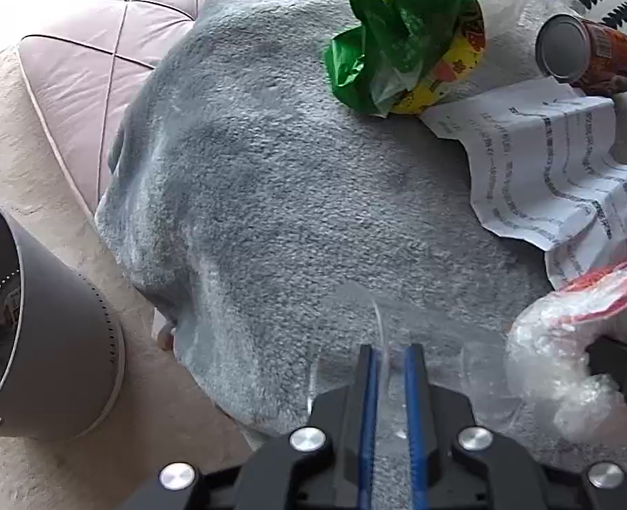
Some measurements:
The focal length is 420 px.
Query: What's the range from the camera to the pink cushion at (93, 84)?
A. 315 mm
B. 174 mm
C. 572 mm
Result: C
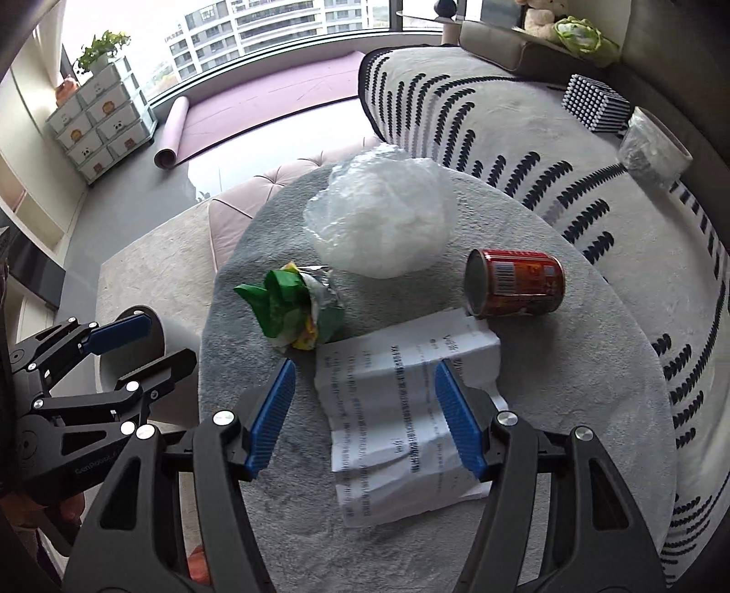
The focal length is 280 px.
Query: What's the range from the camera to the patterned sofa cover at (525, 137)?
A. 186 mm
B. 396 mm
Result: B
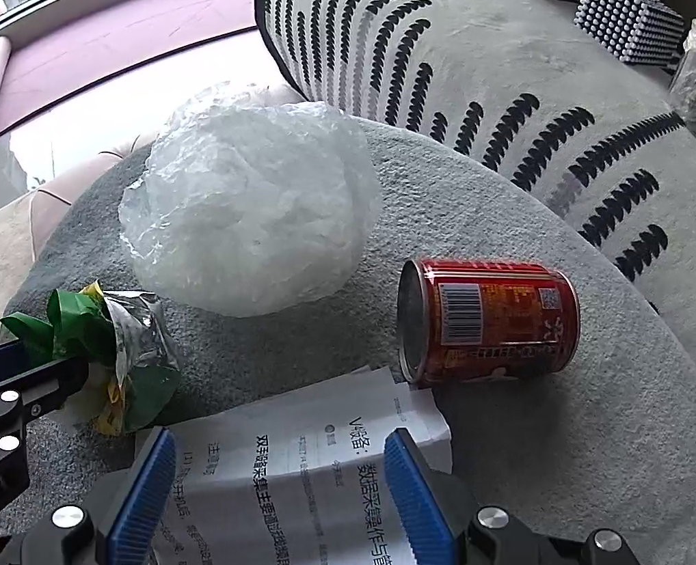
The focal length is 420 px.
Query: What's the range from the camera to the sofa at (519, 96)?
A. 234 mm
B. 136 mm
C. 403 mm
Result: C
